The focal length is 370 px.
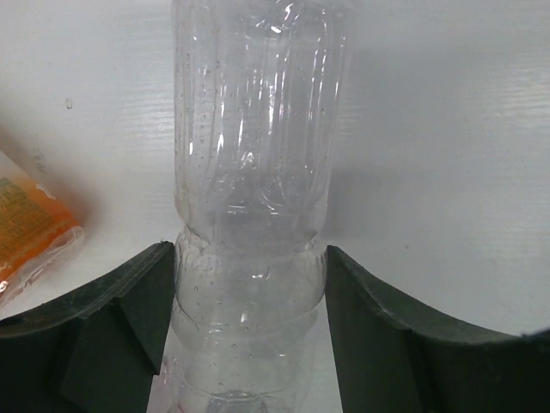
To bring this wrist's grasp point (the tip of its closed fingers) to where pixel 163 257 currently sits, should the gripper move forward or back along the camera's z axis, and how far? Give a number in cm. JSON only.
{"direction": "back", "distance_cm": 2.3}

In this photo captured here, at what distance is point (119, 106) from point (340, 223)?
0.13 m

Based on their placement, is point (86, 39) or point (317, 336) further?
point (317, 336)

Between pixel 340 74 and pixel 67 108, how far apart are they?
14.2 centimetres

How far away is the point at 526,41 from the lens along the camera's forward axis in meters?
0.18

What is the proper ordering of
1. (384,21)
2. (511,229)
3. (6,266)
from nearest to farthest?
(6,266)
(384,21)
(511,229)

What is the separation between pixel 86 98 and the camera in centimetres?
19.0

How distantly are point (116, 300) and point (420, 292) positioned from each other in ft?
0.57

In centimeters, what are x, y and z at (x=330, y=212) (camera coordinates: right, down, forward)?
(2.9, 0.3, 20.1)

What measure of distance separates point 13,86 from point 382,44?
190 millimetres

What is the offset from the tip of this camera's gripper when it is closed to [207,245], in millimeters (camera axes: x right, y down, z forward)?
(-23, 1, 34)

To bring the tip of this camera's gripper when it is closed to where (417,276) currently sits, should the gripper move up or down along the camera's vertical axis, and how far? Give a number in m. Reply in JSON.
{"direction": "down", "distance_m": 0.020}

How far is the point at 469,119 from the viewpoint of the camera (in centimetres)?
18.9

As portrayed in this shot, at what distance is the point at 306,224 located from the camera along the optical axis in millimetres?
190

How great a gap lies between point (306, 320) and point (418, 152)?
104 millimetres

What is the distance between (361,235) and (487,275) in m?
0.07

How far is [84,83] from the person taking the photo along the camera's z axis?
0.619 ft

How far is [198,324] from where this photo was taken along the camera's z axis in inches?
7.31

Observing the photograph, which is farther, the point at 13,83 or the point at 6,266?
the point at 13,83

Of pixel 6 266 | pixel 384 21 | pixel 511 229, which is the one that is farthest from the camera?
pixel 511 229

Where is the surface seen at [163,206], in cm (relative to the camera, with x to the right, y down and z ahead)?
(-6.1, 0.0, 20.2)

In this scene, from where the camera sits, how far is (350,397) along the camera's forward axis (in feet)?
0.34

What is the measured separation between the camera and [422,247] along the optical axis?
0.20 m

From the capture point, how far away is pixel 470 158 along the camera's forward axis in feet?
0.63

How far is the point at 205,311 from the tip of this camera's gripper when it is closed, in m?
0.06

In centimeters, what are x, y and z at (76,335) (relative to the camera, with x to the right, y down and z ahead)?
(-3.8, 2.4, 6.8)

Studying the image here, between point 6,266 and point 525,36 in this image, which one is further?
point 525,36
